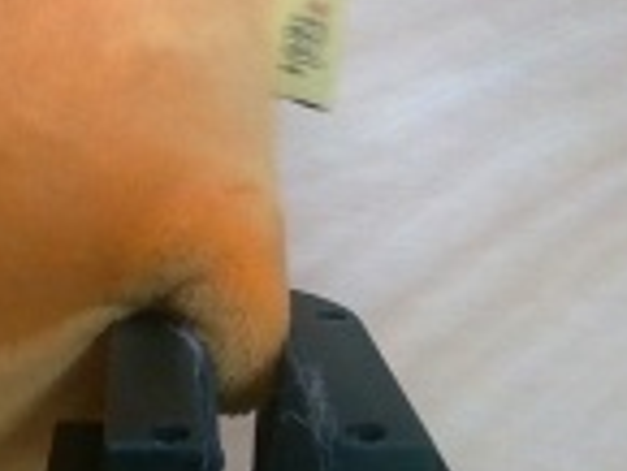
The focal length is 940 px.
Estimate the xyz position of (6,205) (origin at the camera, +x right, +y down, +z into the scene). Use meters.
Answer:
(-0.037, -0.004, 0.109)

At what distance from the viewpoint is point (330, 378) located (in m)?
0.090

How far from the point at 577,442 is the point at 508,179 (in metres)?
0.050

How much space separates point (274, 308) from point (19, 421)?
0.106 feet

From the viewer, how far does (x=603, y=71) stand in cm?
20.0

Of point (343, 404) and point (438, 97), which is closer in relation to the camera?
point (343, 404)

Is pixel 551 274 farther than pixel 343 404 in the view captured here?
Yes

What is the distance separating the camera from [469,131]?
0.614 ft

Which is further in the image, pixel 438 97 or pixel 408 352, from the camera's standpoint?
pixel 438 97

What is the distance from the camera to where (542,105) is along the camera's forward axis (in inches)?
7.62

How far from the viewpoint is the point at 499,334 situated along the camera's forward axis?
0.168 meters

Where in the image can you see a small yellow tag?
(313,36)

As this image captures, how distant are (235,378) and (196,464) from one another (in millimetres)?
22

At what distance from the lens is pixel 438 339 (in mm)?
165

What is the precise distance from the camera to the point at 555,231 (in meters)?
0.181

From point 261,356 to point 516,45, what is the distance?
0.122 metres

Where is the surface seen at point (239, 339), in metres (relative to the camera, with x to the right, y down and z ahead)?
(-0.008, 0.011, 0.096)

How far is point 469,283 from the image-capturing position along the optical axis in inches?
6.77
